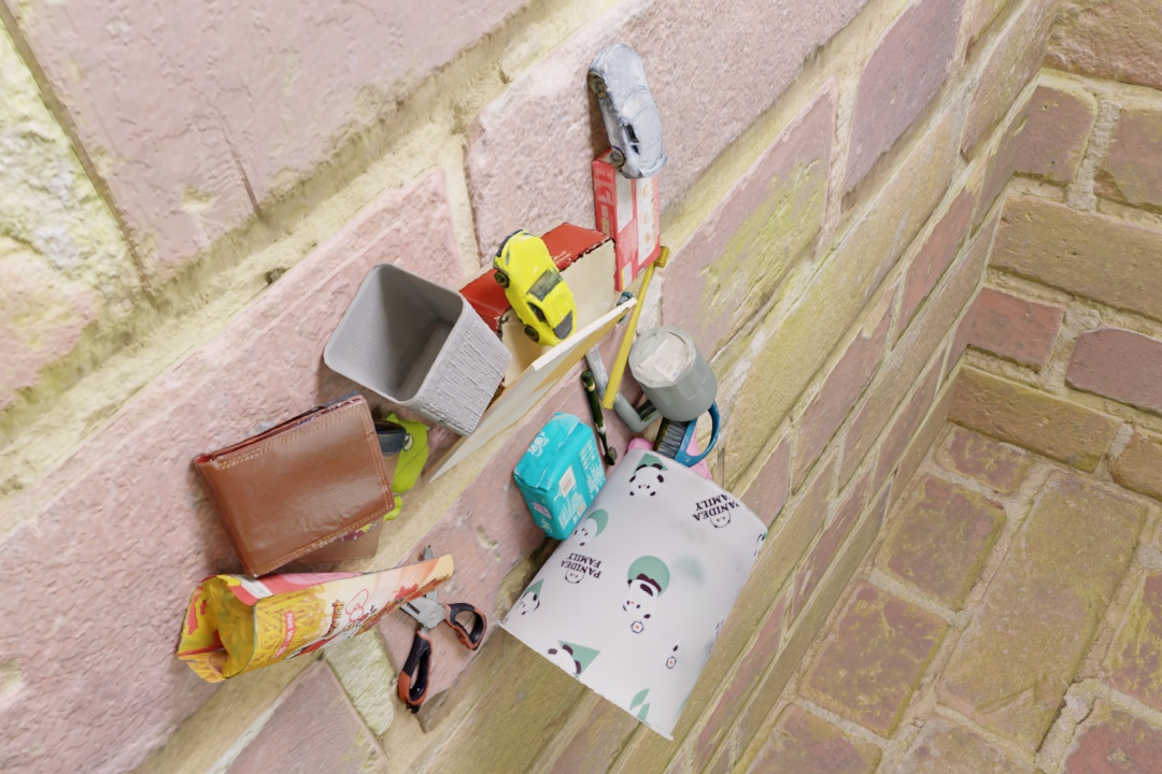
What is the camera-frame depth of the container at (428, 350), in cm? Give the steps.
Opposite edges: (348, 306), (497, 388)
Real size across the line of sight ≈ 12.9 cm
Size in the image = √((497 - 348)² + (388 - 306)²) = 170 px
Focal length ≈ 990 px
Distance from the camera = focal length × real size / size in the image = 990 × 12.9 / 170 = 75.1 cm
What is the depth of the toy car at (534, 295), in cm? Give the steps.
Opposite edges: (507, 237), (563, 340)
Real size across the line of sight ≈ 9.3 cm
Size in the image = √((563 - 507)² + (340 - 237)²) = 117 px
Distance from the camera = focal length × real size / size in the image = 990 × 9.3 / 117 = 78.7 cm
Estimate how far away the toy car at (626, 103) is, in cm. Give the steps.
Opposite edges: (607, 47), (648, 177)
Real size across the line of sight ≈ 12.2 cm
Size in the image = √((648 - 607)² + (177 - 47)²) = 136 px
Distance from the camera = focal length × real size / size in the image = 990 × 12.2 / 136 = 88.8 cm
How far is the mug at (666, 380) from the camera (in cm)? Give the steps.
Opposite edges: (645, 331), (699, 417)
Real size across the line of sight ≈ 11.9 cm
Size in the image = √((699 - 645)² + (417 - 331)²) = 102 px
Distance from the camera = focal length × real size / size in the image = 990 × 11.9 / 102 = 115.5 cm
